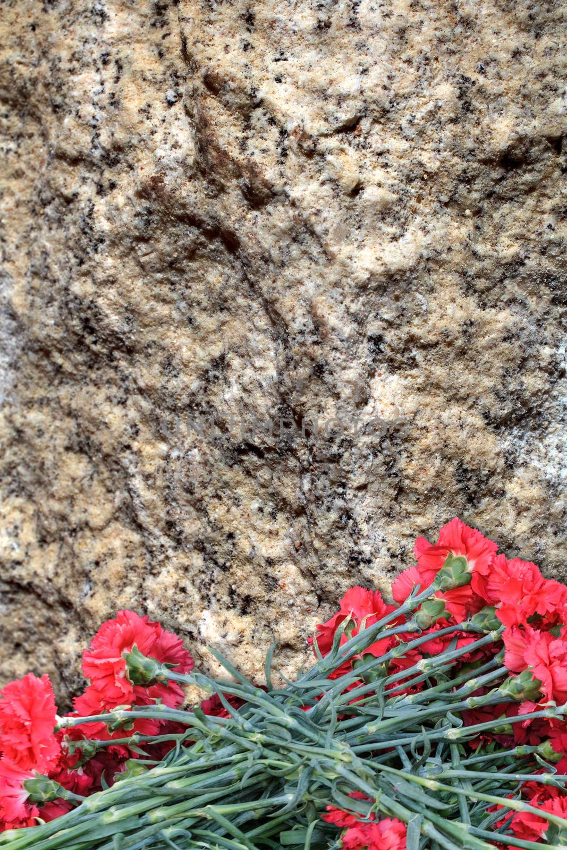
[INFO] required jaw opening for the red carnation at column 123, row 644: 7 centimeters
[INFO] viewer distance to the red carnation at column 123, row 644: 72 centimeters
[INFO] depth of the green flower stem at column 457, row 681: 70 centimeters
